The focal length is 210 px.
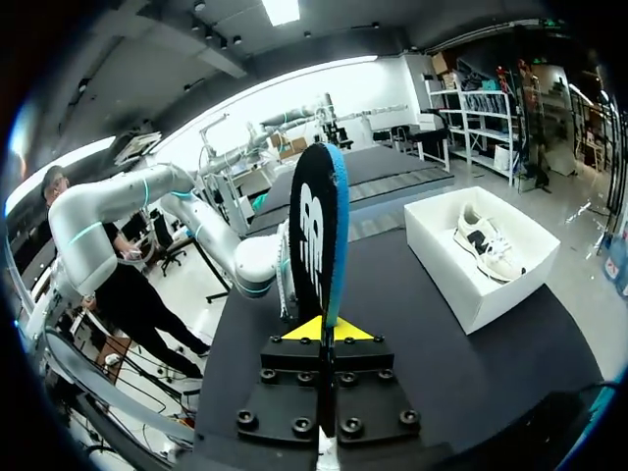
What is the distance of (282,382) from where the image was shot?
6.5 centimetres

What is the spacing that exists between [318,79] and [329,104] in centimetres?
334.1

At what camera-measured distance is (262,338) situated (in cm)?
50.4

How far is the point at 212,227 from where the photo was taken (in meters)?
0.48

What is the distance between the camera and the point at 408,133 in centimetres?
280.1

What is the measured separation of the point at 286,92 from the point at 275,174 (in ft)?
6.12

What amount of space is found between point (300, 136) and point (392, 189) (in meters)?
3.50

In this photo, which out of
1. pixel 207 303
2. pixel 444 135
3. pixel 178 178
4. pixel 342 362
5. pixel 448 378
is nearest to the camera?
pixel 342 362

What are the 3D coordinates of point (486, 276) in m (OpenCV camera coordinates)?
(0.429, 0.095, 0.436)

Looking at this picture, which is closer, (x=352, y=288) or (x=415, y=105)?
(x=352, y=288)

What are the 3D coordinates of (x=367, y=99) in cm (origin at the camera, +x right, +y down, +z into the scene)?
(83.8, -306.9, 363.8)

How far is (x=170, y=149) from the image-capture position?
371.6cm

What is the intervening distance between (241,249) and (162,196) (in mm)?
316

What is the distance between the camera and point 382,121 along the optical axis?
3.88 m

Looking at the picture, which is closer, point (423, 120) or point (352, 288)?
point (352, 288)

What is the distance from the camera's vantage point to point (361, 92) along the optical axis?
11.679ft

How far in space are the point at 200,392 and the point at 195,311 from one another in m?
1.98

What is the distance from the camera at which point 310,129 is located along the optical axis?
3771 mm

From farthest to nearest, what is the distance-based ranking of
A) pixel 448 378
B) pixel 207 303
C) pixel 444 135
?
1. pixel 444 135
2. pixel 207 303
3. pixel 448 378

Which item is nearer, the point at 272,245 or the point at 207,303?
the point at 272,245

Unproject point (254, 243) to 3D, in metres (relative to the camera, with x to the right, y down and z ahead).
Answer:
(-0.158, 0.005, 0.421)

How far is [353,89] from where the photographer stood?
3527 millimetres

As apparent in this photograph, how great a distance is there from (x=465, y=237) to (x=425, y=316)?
0.29 metres
